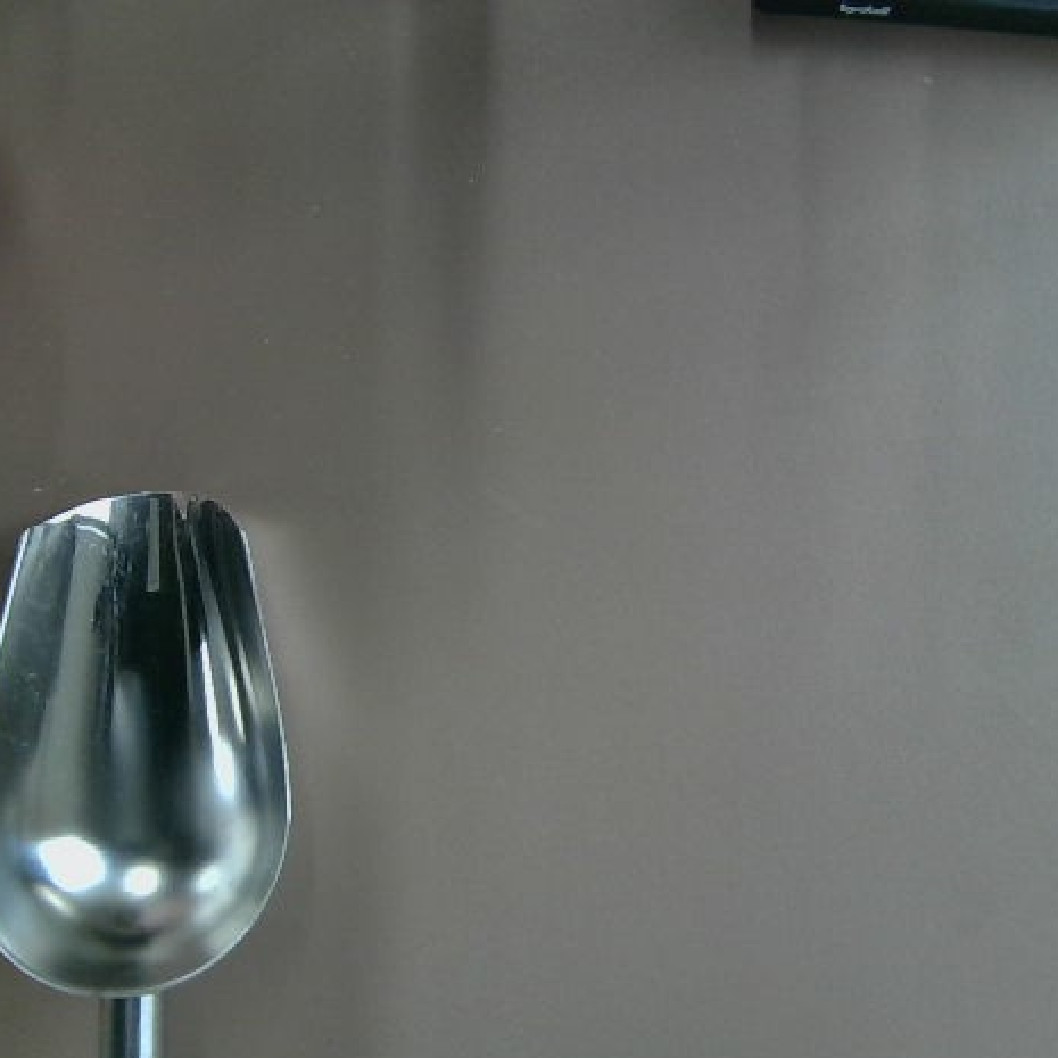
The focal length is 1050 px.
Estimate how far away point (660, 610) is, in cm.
34.4
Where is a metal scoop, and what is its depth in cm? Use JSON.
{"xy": [128, 772], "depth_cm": 32.1}
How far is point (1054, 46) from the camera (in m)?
0.34
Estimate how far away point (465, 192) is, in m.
0.34
